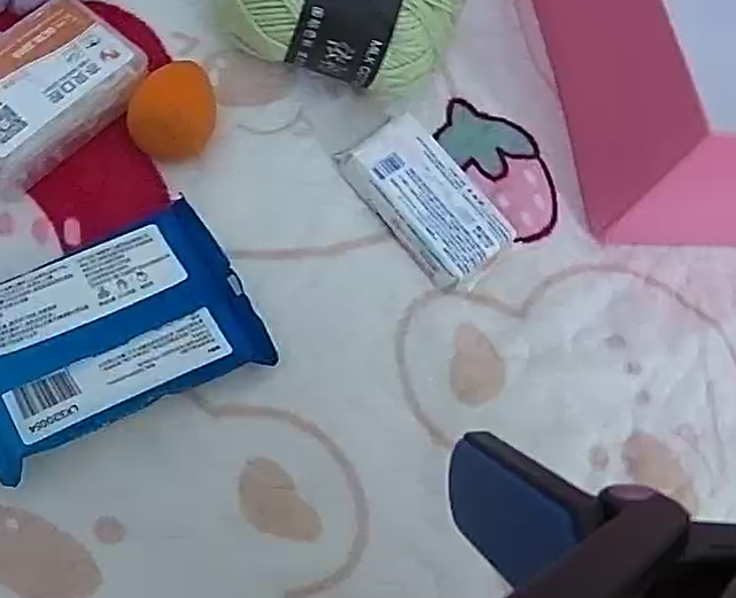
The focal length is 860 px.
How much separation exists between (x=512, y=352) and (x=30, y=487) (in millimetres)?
215

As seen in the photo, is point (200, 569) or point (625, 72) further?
point (625, 72)

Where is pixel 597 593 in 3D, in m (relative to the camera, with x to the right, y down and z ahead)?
(0.024, 0.029, 0.081)

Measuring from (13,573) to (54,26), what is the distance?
23.5 cm

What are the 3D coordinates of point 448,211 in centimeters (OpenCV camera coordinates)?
(3.7, -3.9, 38.6)

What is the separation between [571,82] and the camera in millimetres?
440

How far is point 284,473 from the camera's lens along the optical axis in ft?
1.104

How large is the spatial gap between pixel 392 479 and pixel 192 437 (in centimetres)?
8.4

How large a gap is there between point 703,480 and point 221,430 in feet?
0.758

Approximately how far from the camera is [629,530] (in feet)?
0.306

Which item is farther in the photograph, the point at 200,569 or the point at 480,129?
the point at 480,129

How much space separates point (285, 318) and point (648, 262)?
195mm

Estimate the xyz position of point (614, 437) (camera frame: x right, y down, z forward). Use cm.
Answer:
(11.6, 6.4, 38.5)

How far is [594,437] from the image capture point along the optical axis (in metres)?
0.382

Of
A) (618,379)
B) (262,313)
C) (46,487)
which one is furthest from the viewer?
(618,379)

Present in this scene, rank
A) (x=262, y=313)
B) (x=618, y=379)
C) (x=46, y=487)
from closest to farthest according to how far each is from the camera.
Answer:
(x=46, y=487), (x=262, y=313), (x=618, y=379)

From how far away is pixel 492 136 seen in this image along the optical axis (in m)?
0.431

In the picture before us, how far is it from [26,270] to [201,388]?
8.9 cm

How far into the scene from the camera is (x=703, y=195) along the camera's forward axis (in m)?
0.384

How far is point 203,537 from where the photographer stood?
0.317 meters

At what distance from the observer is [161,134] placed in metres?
0.362

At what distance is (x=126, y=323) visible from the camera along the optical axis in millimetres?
327

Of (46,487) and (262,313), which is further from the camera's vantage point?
(262,313)
